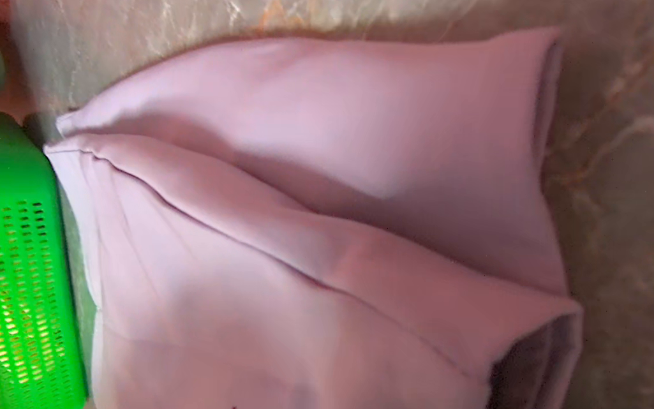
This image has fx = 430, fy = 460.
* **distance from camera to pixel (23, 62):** 50.2cm
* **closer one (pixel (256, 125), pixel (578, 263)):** pixel (578, 263)
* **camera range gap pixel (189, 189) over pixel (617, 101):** 9.4cm
